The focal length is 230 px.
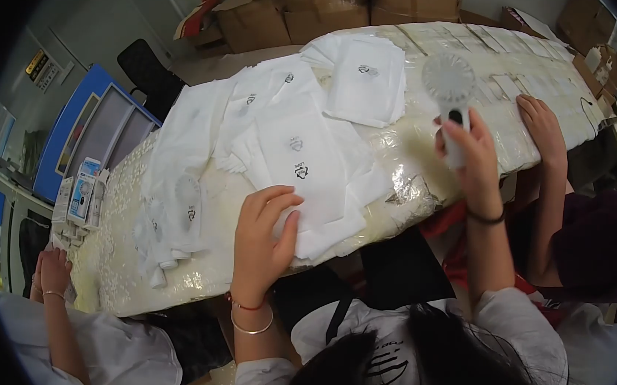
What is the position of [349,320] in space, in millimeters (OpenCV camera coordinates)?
(77, 254, 390)

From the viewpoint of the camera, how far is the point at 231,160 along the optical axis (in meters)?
0.373

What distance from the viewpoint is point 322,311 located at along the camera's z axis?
1.399 feet

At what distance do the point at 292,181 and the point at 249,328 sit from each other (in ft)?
0.724

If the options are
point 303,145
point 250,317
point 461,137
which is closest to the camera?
point 461,137

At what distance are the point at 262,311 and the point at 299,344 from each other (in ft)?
0.757

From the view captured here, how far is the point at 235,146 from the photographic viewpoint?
1.195 feet

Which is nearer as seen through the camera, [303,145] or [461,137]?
[461,137]

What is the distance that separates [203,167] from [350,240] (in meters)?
0.281

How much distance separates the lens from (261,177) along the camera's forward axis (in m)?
0.338

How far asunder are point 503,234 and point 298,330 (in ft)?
1.377

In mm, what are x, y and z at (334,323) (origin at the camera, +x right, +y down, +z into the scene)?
(49, 263, 397)

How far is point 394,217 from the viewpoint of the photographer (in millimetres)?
279

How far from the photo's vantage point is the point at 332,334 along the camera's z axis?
37.3cm

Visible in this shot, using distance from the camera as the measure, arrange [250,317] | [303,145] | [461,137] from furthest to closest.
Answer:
[303,145] > [250,317] > [461,137]

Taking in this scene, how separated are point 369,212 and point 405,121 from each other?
0.153 meters

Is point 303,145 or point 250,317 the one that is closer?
point 250,317

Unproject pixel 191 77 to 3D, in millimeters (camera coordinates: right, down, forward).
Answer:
(-1346, -1302, 2078)

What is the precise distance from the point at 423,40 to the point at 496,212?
412mm

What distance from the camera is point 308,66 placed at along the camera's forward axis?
1.316 feet

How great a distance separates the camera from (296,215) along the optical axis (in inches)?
10.80

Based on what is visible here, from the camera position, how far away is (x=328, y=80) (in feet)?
1.242
